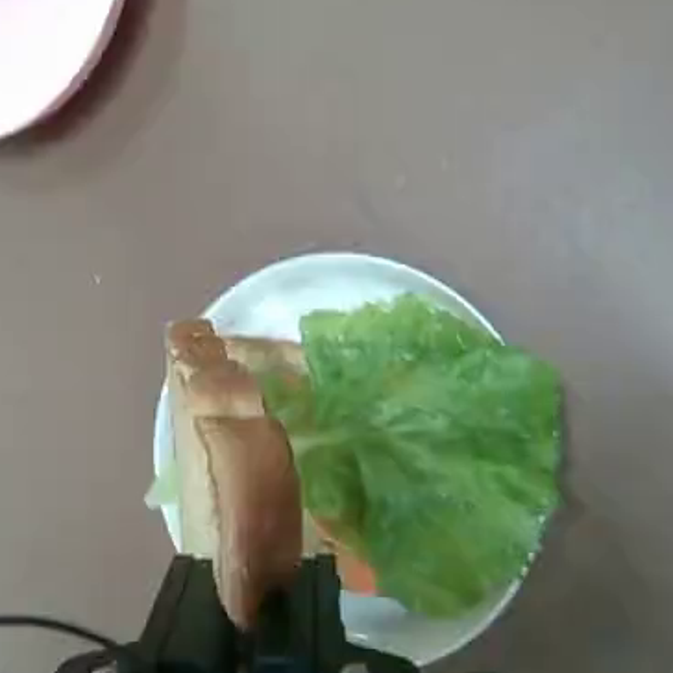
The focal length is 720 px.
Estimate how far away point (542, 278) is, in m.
0.295
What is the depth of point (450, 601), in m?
0.275
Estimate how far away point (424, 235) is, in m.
0.316
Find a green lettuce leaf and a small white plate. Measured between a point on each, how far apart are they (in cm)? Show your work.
Green lettuce leaf: pixel (424, 424), depth ~ 27.3 cm
Small white plate: pixel (270, 300), depth ~ 33.5 cm
Offset across the image ~ 8.1 cm
Depth offset = 33.5 - 27.3 = 6.2 cm
Distance = sqrt(offset across the image**2 + depth offset**2) = sqrt(8.1**2 + 6.2**2) = 10.2 cm
